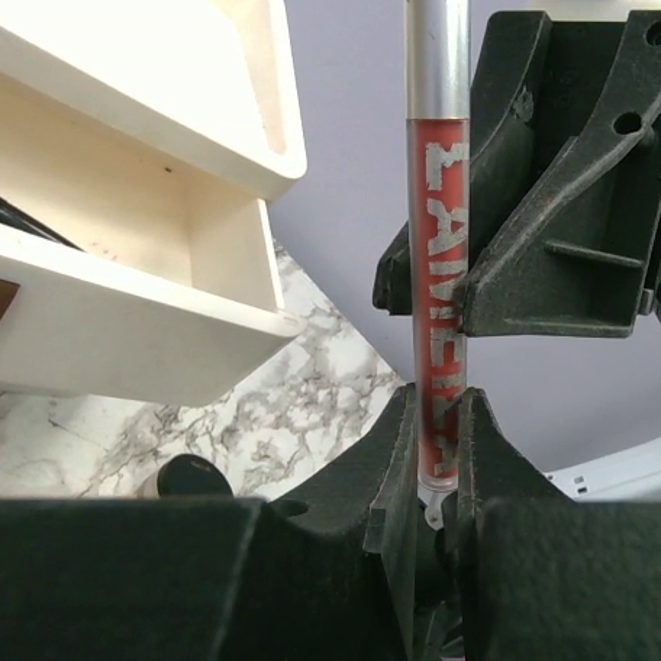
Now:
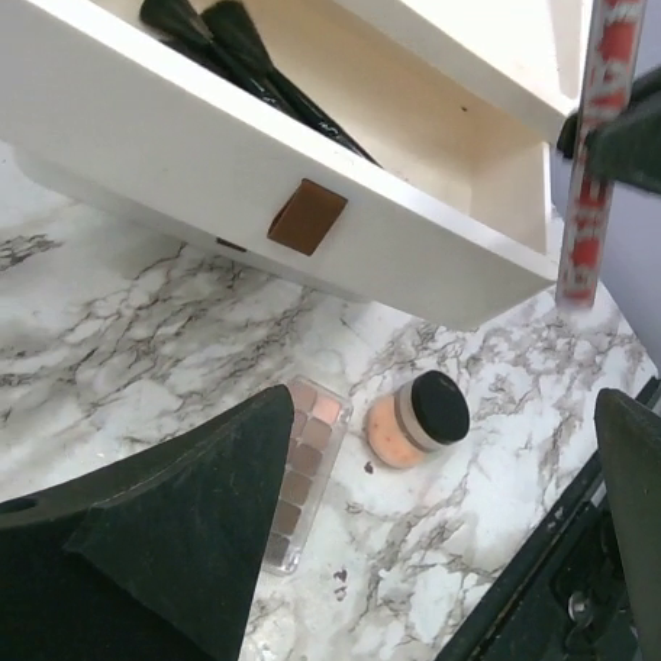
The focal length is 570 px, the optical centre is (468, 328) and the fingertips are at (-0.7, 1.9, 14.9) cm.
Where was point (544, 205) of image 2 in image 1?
[268, 261]
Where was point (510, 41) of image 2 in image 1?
[207, 101]
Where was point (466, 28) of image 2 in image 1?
[151, 89]
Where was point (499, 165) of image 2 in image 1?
[216, 228]
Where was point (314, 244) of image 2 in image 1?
out of view
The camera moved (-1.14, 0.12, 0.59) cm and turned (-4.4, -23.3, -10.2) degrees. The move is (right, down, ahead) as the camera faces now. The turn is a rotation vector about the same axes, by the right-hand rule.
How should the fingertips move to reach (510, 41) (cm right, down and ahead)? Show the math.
In image 1: (207, 101)
Lens distortion: small, but there's too little parallax to triangulate reliably
Estimated depth ≈ 33.2 cm
Right of the camera ≈ 2.5 cm
Down from the camera ≈ -16.9 cm
Offset = (right, down, depth) - fingertips = (2.5, -16.9, 33.2) - (-0.7, 1.9, 14.9) = (3.2, -18.8, 18.3) cm
Between the fingers? no
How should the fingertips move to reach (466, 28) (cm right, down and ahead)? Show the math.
In image 1: (151, 89)
Lens distortion: too large to triangulate
Estimated depth ≈ 28.1 cm
Right of the camera ≈ -0.1 cm
Down from the camera ≈ -15.0 cm
Offset = (right, down, depth) - fingertips = (-0.1, -15.0, 28.1) - (-0.7, 1.9, 14.9) = (0.6, -16.9, 13.2) cm
Between the fingers? no
